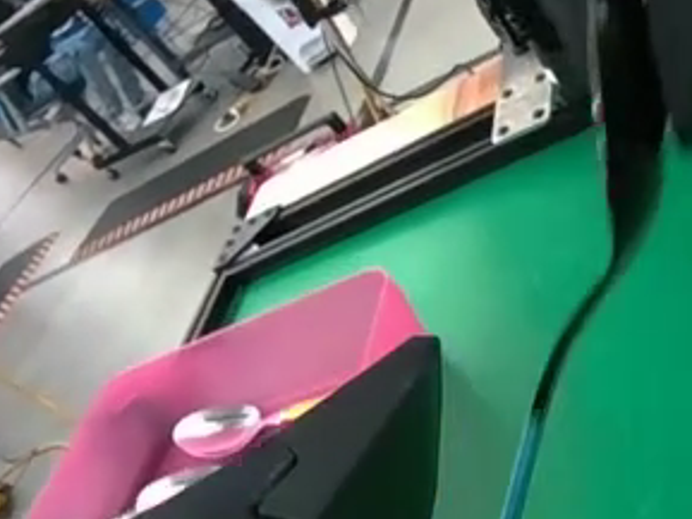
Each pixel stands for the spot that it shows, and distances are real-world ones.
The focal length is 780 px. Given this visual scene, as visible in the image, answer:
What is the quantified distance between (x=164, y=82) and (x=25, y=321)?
166.4 centimetres

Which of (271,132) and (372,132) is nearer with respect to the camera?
(372,132)

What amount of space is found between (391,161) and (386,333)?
10.85 inches

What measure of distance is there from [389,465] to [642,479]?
0.933ft

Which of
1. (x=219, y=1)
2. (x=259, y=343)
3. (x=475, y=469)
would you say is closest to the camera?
(x=475, y=469)

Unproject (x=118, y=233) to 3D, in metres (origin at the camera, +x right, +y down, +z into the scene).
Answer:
(-1.070, -0.133, 4.099)

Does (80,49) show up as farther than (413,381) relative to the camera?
Yes

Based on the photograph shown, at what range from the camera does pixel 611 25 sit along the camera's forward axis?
0.117 m

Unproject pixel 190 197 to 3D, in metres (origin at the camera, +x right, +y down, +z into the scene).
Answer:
(-0.692, -0.293, 3.832)

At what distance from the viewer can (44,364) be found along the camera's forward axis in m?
3.505

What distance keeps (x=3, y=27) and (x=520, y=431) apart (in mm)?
4277

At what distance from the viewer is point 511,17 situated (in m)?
0.510

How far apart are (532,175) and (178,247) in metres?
3.053

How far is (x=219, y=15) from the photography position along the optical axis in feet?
14.580

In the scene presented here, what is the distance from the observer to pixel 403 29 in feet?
11.911

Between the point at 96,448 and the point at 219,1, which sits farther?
the point at 219,1

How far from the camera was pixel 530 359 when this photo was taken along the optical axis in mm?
420

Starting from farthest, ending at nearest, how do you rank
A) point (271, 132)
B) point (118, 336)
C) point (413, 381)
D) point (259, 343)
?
point (271, 132) → point (118, 336) → point (259, 343) → point (413, 381)

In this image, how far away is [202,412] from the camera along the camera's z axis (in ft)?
1.848

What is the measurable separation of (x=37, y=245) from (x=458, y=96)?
453.9 cm

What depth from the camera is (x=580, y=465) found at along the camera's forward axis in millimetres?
350

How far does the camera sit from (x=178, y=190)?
397.5 cm

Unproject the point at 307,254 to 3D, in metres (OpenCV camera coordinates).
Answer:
(-0.029, -0.004, 0.685)
